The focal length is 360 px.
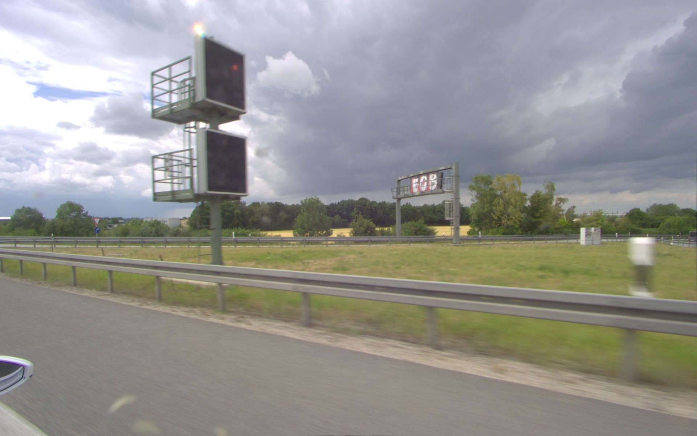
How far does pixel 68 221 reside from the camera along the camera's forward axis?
1828 inches

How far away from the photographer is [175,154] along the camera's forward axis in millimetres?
10041

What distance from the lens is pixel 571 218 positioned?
234 ft

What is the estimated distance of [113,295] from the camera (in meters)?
8.15

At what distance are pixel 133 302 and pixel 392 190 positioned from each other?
1516 inches

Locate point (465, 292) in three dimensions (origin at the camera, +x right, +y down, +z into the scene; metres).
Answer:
(2.86, 1.59, 8.75)

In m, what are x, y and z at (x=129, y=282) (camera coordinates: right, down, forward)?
(-6.12, 1.56, 9.92)

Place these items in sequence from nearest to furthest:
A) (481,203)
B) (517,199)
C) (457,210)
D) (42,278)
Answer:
(42,278), (457,210), (517,199), (481,203)

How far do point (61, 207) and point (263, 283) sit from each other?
184 ft

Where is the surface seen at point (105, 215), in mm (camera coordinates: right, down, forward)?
(-29244, -1050, 42898)

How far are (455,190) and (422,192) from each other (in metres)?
4.35

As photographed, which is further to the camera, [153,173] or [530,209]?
[530,209]

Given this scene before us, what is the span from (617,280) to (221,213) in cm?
1153

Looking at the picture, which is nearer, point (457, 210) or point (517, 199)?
point (457, 210)

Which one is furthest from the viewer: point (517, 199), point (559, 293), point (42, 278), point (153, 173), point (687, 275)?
point (517, 199)

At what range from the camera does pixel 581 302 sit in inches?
303

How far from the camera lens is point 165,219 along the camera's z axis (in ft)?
162

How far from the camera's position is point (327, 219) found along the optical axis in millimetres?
46849

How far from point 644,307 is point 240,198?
9.99 meters

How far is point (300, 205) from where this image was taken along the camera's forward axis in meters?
47.1

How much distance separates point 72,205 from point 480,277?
2210 inches

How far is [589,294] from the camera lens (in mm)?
8516

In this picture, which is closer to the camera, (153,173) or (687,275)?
(153,173)
